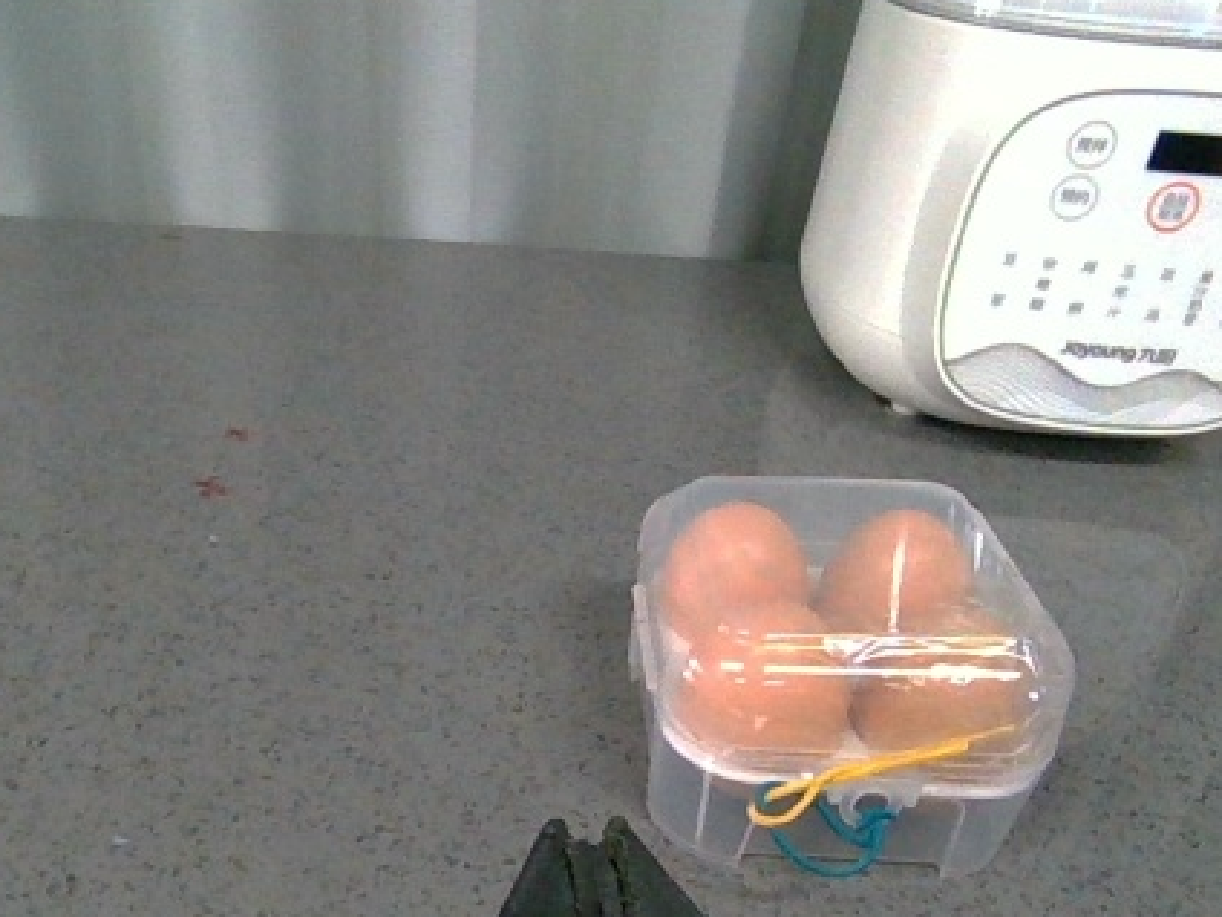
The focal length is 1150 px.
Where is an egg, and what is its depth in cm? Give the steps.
Pixel: (739, 557)
Opposite edges: (658, 586), (798, 541)
Size in pixels = √((798 − 658)² + (586 − 541)²) = 147 px
Real size ≈ 4.1 cm
Depth = focal length × real size ÷ size in pixels = 1150 × 4.1 ÷ 147 = 32.1 cm
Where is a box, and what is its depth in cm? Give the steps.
Pixel: (854, 673)
Opposite edges: (634, 671), (1072, 683)
Size in pixels = √((1072 − 634)² + (683 − 671)²) = 438 px
Real size ≈ 10.4 cm
Depth = focal length × real size ÷ size in pixels = 1150 × 10.4 ÷ 438 = 27.3 cm
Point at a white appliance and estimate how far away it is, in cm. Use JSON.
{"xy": [1096, 200], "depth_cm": 43.7}
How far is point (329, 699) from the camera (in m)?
0.343
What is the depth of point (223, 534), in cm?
42.1
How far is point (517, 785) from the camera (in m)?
0.317
